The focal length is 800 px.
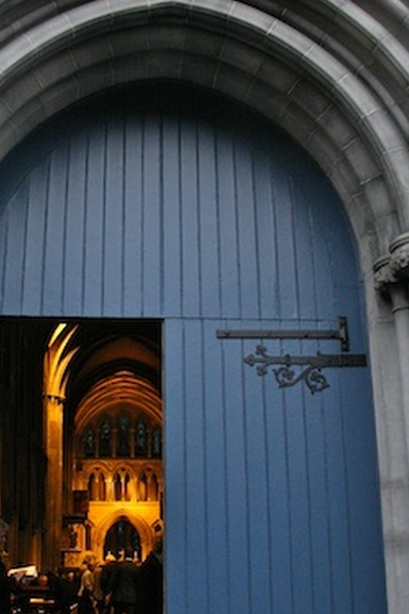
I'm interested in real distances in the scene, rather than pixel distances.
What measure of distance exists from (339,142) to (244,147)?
663 millimetres

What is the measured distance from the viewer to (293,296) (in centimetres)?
496

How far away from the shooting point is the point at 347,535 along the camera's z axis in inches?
178

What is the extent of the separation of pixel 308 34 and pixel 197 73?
0.76 m

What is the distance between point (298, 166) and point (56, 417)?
14.7 metres

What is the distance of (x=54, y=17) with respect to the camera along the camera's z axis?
4701 mm

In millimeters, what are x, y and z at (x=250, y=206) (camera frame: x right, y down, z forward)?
(293, -636, 5121)

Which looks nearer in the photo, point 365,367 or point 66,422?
point 365,367

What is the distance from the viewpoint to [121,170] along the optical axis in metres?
5.11

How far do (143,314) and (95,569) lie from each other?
46.3ft

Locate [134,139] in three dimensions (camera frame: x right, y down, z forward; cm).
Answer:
(-45, -109, 521)

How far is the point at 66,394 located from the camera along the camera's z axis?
69.0 feet

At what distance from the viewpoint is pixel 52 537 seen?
1842cm

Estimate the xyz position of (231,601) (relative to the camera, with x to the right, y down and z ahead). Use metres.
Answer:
(0.15, 1.62, 4.35)

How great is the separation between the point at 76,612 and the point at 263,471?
1157 centimetres

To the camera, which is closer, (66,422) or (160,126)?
(160,126)

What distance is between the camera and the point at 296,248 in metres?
5.06

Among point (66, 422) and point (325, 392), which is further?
point (66, 422)

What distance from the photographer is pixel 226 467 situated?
457 centimetres

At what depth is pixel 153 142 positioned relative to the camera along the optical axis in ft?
17.1

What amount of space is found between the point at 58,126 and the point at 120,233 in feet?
2.83
